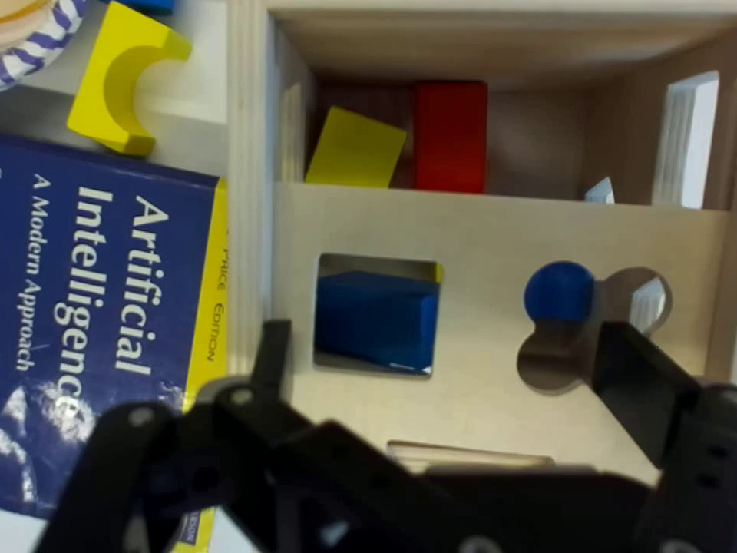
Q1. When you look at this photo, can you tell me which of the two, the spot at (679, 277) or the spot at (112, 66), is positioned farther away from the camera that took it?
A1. spot at (112, 66)

